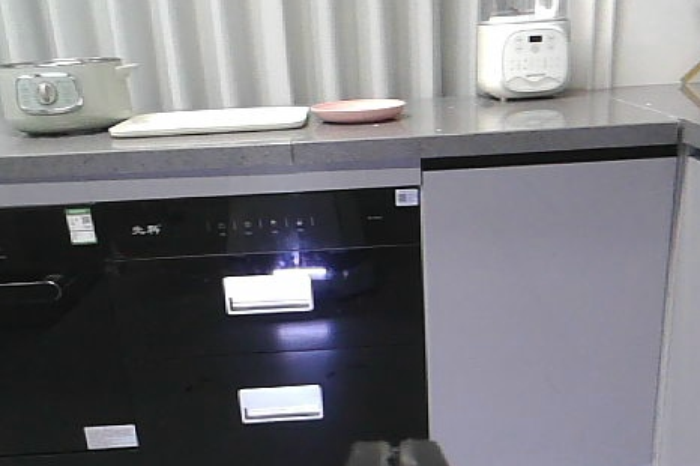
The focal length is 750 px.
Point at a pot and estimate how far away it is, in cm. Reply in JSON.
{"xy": [57, 93], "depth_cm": 142.5}
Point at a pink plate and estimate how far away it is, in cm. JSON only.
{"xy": [358, 108], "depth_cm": 145.0}
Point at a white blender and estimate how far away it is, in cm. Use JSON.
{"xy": [525, 26], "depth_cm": 163.3}
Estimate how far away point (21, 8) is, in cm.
181.6
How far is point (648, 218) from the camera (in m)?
1.365
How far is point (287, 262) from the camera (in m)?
1.381
